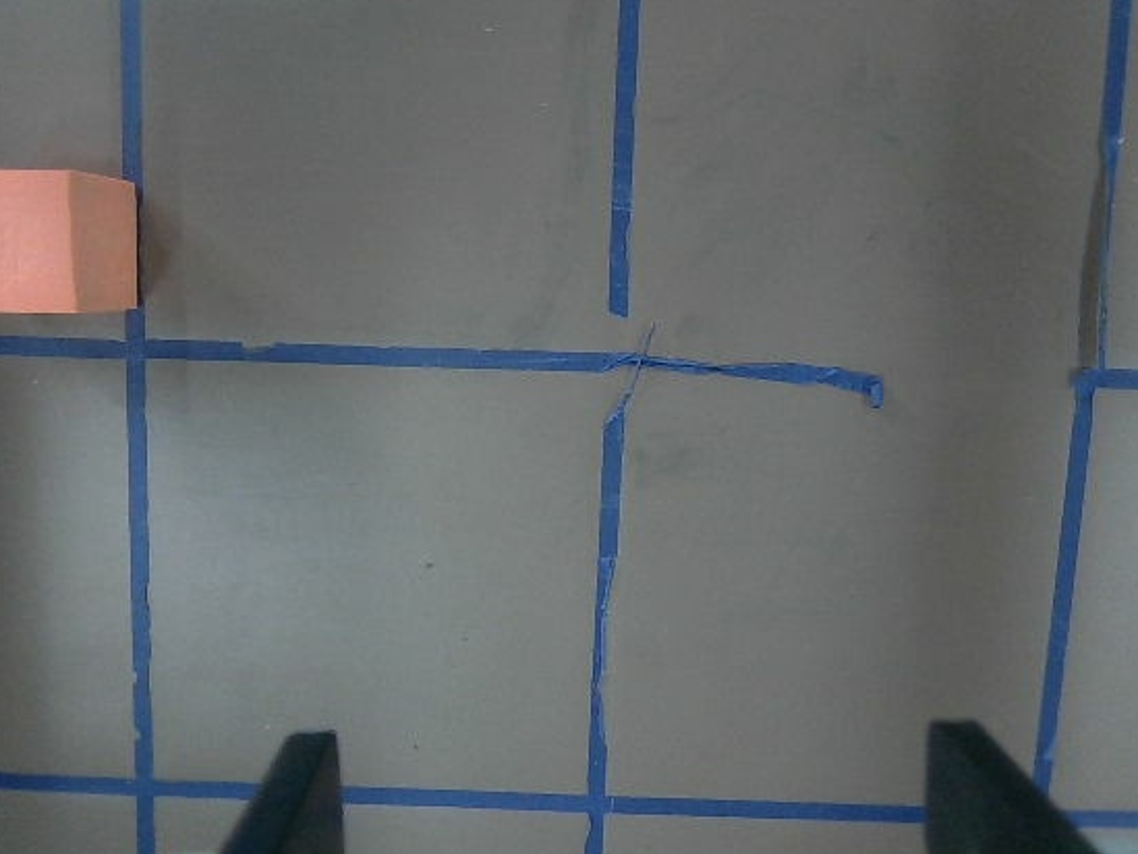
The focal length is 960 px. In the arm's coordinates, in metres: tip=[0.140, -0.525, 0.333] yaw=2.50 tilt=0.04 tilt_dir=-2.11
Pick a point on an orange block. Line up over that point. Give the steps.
Orange block: at (42, 239)
Going straight down, the gripper lands at: (587, 473)
Gap right in the image ≈ -0.240 m
Gap up in the image ≈ 0.119 m
Image right, in the arm's axes = (cos(yaw), sin(yaw)) = (cos(2.50), sin(2.50)) = (-0.801, 0.598)
Image up, in the arm's axes = (-sin(yaw), cos(yaw)) = (-0.598, -0.801)
Move = gap right × image right + gap up × image up = -0.240 × (-0.801, 0.598) + 0.119 × (-0.598, -0.801) = (0.121, -0.239) m
Target = tip + move = (0.140, -0.525) + (0.121, -0.239) = (0.261, -0.764) m
Distance to move = √(0.121² + (-0.239)²) = 0.268 m
Lined up before moving (within 0.02 m)? 0.268 ≥ 0.02, so no
